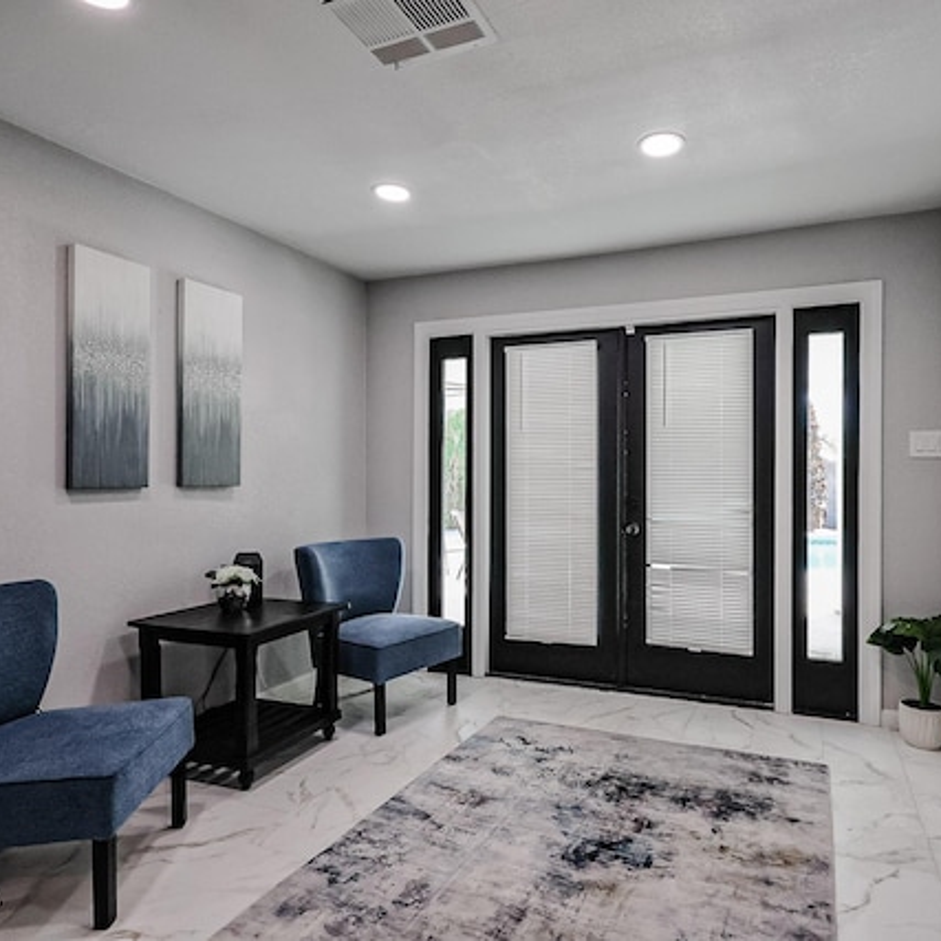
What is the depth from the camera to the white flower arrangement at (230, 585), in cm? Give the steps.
Opposite edges: (205, 576), (261, 583)
True size parallel to the image plane ≈ 25.2 cm
Size in the image = √((261 - 205)² + (583 - 576)²) = 56 px
Focal length ≈ 700 px
Distance from the camera = focal length × true size / size in the image = 700 × 25.2 / 56 = 315.0 cm
